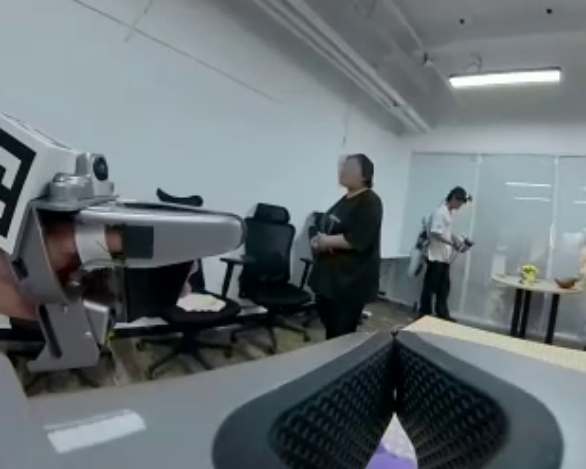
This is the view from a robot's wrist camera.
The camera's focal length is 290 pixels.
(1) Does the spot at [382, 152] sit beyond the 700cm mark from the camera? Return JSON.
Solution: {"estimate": false}
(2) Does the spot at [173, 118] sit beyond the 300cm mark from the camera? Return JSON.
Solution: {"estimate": false}
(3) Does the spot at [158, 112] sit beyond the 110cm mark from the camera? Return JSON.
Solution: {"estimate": true}
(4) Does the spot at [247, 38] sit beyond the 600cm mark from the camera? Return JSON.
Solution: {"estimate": false}
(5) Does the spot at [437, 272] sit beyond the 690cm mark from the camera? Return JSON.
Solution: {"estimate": false}
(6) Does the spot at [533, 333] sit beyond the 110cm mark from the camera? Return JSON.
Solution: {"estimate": true}
